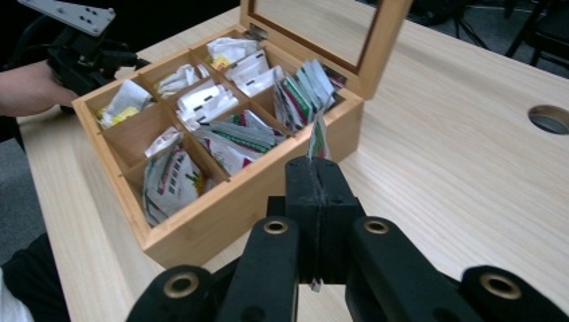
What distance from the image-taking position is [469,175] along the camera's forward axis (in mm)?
303

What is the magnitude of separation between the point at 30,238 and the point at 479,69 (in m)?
1.375

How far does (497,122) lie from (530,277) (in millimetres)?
182

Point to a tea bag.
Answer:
(318, 140)

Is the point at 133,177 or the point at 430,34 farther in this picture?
the point at 430,34

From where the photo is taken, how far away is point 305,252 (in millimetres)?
82

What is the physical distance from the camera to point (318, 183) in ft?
0.309

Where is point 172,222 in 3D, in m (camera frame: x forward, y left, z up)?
(0.219, 0.084, -0.046)

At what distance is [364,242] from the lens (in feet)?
0.218

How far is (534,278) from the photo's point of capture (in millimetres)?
238

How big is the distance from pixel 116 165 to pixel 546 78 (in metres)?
0.523

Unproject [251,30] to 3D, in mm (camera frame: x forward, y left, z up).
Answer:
(386, 43, 173)

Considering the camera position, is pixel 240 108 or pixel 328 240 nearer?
pixel 328 240

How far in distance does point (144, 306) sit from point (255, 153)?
0.674 feet

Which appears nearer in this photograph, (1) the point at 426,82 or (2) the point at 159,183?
(2) the point at 159,183

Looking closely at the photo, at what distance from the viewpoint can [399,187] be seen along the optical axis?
30.3 cm

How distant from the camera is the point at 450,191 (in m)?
0.294

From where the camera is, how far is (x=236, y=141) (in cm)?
26.9
